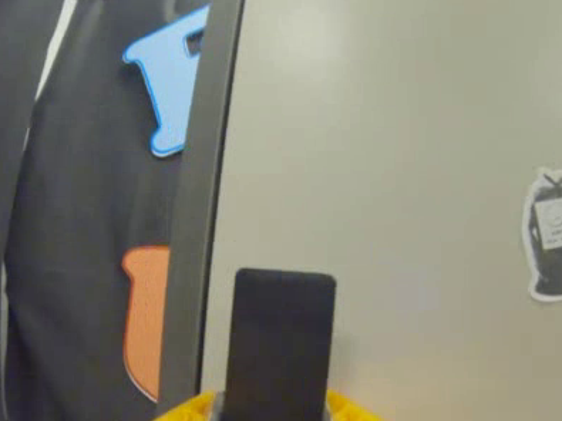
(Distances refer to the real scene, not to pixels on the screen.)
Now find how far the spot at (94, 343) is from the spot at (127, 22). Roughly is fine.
approx. 26 in
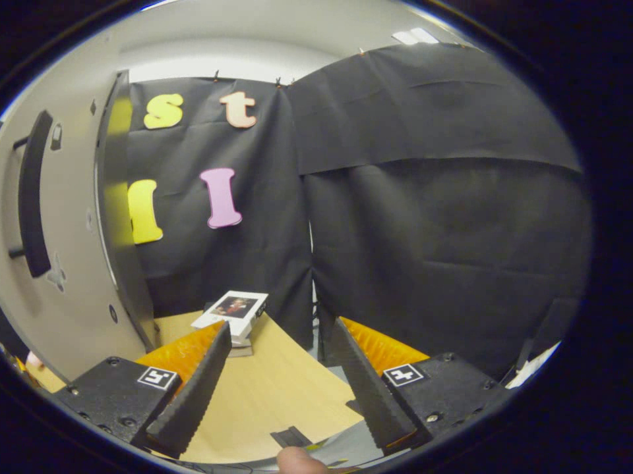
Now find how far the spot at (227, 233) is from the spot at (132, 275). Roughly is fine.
approx. 21 in
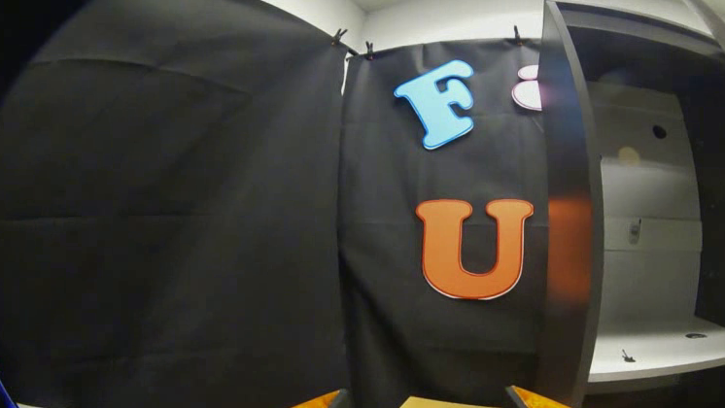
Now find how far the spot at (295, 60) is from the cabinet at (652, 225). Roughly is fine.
approx. 41 in
